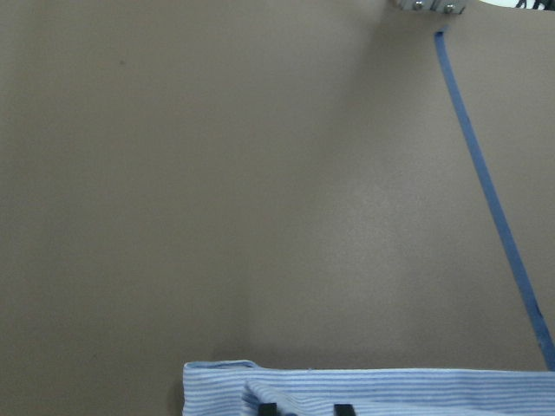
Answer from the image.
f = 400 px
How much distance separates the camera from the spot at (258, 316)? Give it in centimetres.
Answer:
About 23.6 centimeters
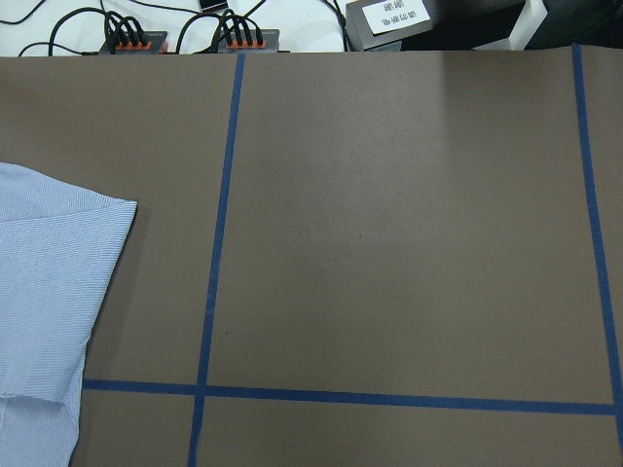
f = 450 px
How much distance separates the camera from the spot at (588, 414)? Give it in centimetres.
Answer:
About 41.8 centimeters
